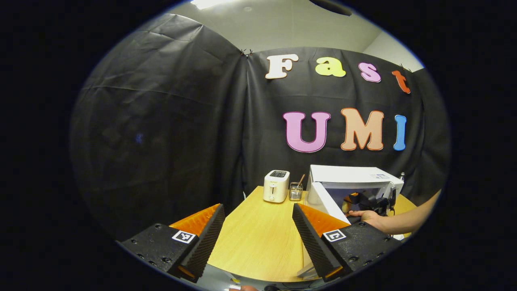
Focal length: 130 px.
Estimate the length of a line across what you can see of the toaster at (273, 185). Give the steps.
Physical span ≈ 12.9 cm
Edge pixels: (263, 185), (288, 187)
Apparent span = √((288 - 263)² + (187 - 185)²) = 25 px
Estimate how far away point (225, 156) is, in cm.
78.6
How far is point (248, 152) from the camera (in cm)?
91.3
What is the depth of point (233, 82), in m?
0.77
